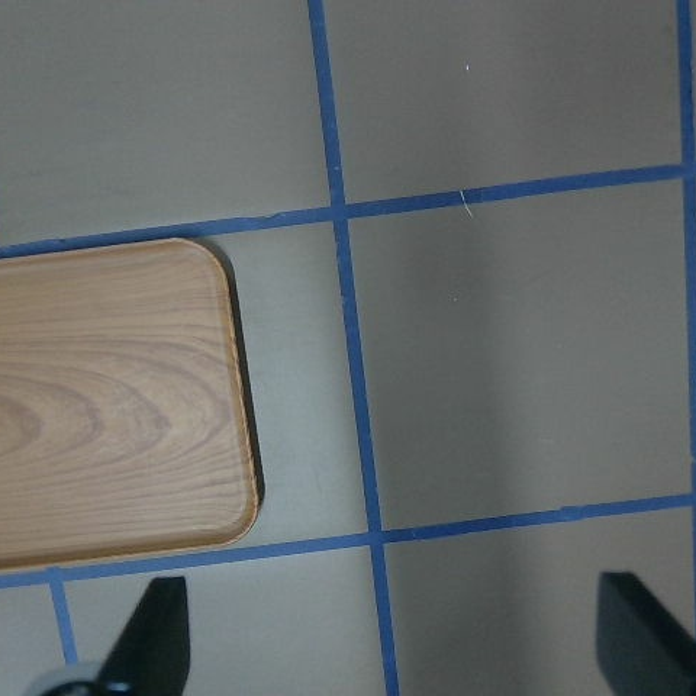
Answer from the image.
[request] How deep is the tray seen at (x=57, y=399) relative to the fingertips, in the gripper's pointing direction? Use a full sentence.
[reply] Measured along the approach axis, the fingertips are short of the tray seen at (x=57, y=399) by 32 centimeters.
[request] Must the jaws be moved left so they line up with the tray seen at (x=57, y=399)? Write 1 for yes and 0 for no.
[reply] 1
